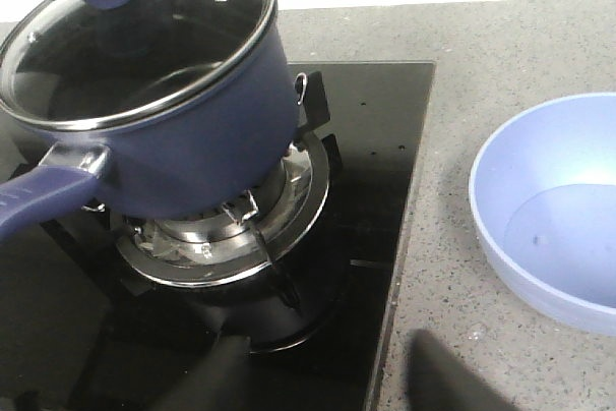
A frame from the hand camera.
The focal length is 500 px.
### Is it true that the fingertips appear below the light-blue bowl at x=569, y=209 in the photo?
yes

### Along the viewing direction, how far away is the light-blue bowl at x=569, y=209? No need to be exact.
around 33 cm

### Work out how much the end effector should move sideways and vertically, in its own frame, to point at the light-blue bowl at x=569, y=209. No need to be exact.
right: 16 cm, down: 3 cm

